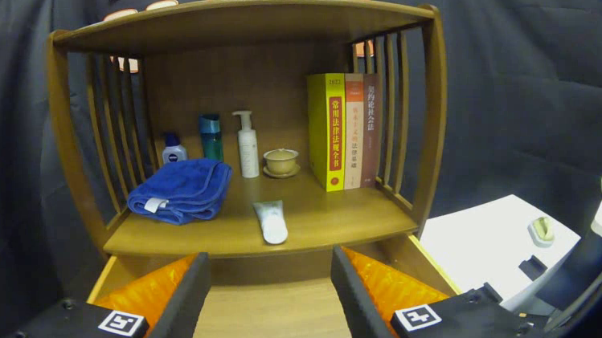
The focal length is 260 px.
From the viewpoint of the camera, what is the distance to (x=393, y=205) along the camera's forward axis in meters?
0.544

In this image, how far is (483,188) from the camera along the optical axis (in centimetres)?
117.2

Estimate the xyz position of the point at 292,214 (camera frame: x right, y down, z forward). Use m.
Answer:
(-0.016, 0.103, 0.510)

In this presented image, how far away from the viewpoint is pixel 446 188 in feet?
3.725

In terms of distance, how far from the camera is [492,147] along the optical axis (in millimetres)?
1079

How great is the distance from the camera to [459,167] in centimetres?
110.1

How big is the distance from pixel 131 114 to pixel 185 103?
0.150 m

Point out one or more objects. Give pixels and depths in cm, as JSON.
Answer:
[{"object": "saucer", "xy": [281, 173], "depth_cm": 65.7}, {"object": "teal bottle", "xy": [210, 137], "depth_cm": 60.5}, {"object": "white pump bottle", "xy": [247, 144], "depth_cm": 62.3}, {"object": "folded blue towel", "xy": [181, 190], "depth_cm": 45.0}, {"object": "small blue-capped bottle", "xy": [173, 150], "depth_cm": 59.8}, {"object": "white tube", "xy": [272, 221], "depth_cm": 45.7}]

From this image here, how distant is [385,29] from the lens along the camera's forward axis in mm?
433

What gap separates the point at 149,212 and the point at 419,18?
0.613 meters

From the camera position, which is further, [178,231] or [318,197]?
[318,197]

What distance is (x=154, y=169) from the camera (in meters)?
0.599

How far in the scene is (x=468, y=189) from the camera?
45.68 inches

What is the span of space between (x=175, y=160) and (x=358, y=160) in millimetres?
445

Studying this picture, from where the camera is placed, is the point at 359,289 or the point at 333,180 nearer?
the point at 359,289

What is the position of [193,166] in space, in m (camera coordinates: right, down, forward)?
(-0.232, -0.004, 0.537)

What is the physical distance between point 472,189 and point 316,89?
110.8cm

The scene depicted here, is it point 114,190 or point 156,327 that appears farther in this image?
point 114,190
